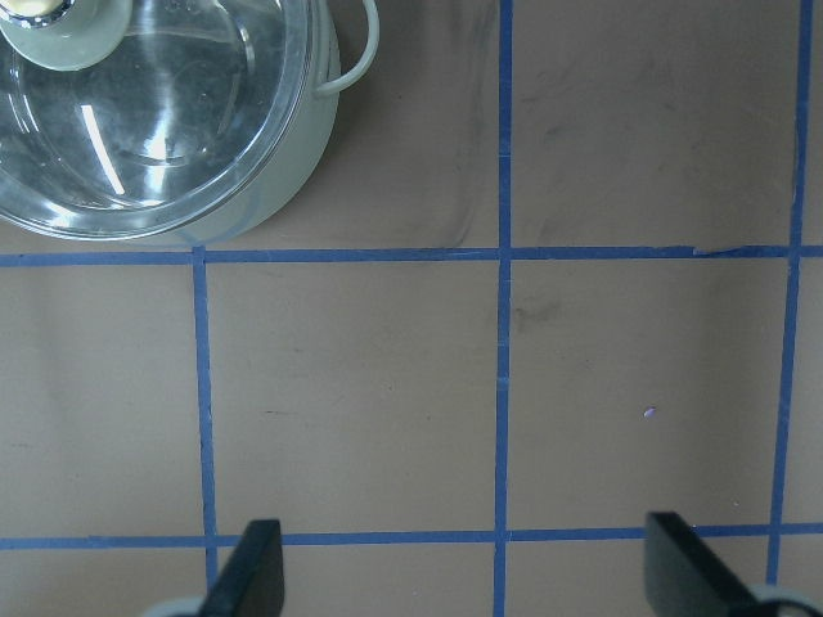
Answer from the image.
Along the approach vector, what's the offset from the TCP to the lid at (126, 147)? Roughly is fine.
Something like 24 cm.
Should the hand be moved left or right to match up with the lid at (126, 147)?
The answer is left.
